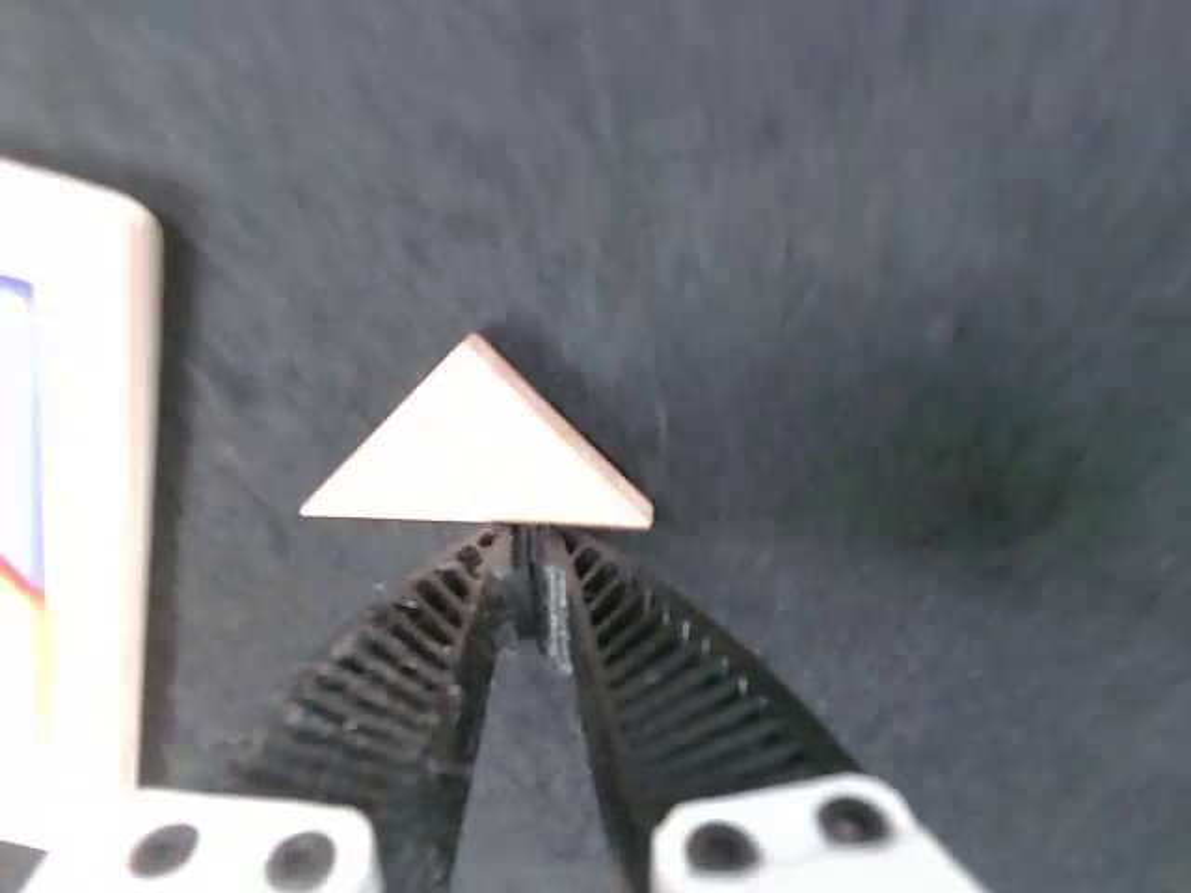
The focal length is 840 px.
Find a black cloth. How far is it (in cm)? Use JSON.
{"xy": [836, 226], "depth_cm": 10.2}
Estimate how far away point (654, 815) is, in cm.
7.9
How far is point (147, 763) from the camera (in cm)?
15.2
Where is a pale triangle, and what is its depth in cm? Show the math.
Pixel: (475, 456)
Edge pixels: (476, 521), (483, 337)
Apparent size = sqrt((483 - 476)^2 + (521 - 337)^2) = 184 px
True size ≈ 2.6 cm
Distance from the camera = focal length * true size / apparent size = 840 * 2.6 / 184 = 11.9 cm
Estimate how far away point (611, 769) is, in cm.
8.8
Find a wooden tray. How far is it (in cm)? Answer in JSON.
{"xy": [103, 484], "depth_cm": 12.0}
